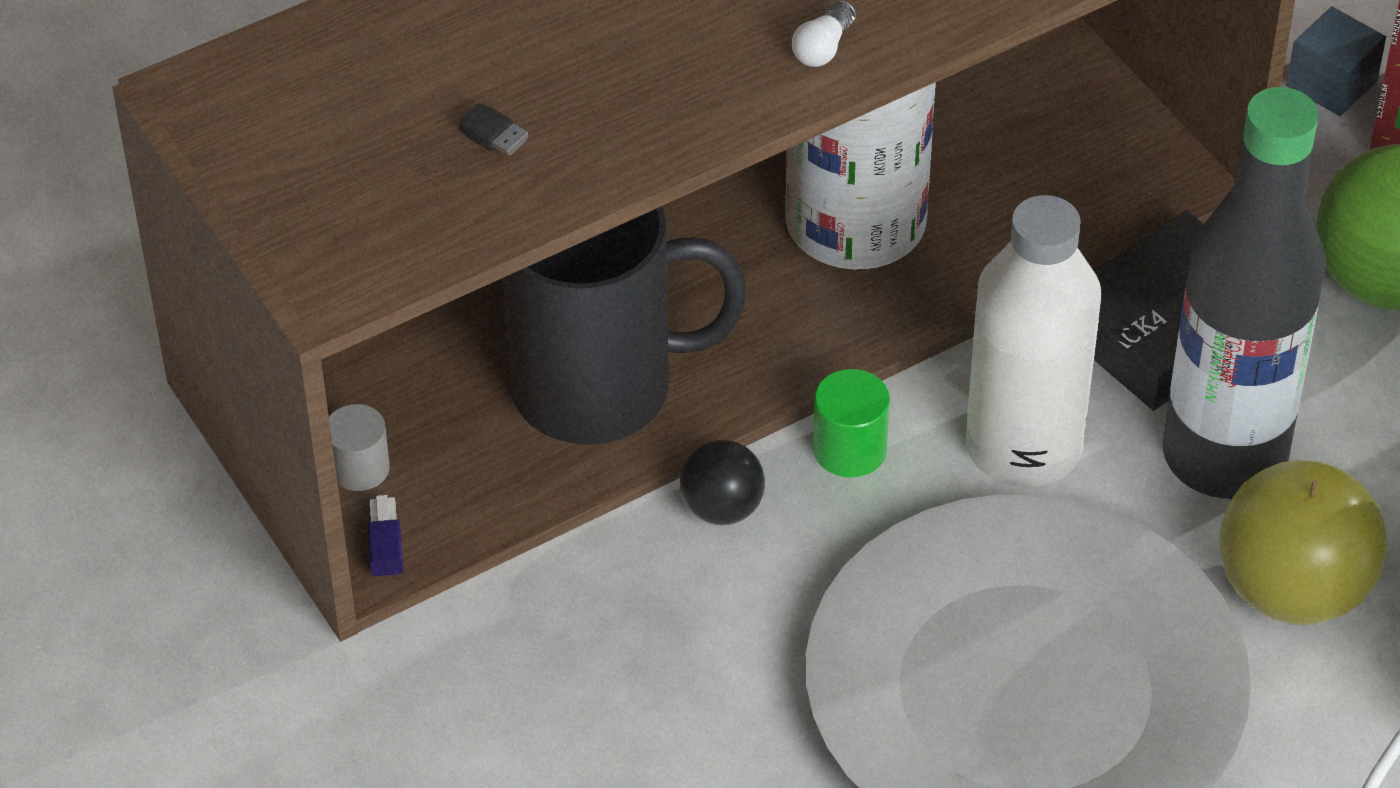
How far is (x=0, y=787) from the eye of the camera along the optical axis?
162.1 centimetres

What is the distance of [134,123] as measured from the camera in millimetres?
1601

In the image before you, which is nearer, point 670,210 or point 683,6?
point 683,6

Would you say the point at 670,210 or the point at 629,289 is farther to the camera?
the point at 670,210

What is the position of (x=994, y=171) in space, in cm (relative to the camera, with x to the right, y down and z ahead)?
(14.8, -11.2, 184.1)

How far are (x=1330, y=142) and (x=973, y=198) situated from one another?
0.19m

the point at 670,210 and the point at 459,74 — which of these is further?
the point at 670,210

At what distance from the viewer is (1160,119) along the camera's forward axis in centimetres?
186.3

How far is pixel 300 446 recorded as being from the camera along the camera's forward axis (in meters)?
1.58

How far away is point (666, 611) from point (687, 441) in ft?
0.31

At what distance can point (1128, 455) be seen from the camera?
1737 millimetres

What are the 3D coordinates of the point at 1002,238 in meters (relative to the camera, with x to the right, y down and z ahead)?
(0.150, -0.077, 1.812)

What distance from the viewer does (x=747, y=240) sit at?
1812 millimetres

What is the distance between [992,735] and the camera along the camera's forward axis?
163.1cm

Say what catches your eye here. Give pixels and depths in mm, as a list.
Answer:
- bottle [1033,349]: 1647 mm
- ball [722,482]: 1682 mm

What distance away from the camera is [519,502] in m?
1.71

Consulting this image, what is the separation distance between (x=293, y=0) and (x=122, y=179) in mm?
150

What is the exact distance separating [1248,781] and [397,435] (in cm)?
43.1
